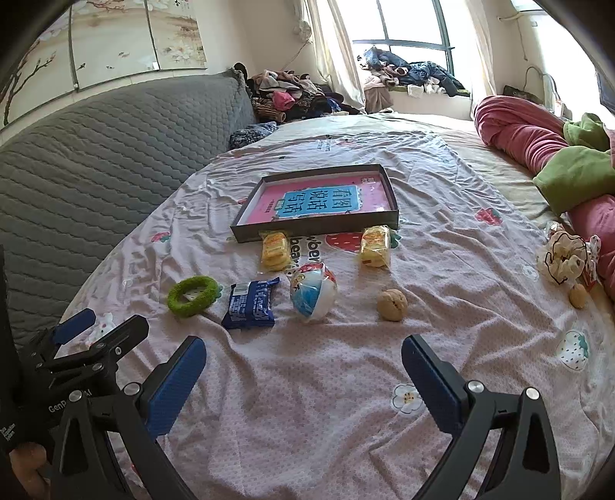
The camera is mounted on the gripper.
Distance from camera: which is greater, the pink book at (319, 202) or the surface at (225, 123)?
Farther: the surface at (225, 123)

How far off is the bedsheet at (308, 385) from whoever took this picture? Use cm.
20.3 centimetres.

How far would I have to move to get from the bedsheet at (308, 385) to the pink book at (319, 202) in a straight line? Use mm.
About 371 millimetres.

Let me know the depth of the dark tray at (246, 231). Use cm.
It's roughly 42.0 centimetres from the lens.

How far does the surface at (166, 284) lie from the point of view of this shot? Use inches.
Roughly 14.4 inches.

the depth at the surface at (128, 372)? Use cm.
About 23.7 centimetres.

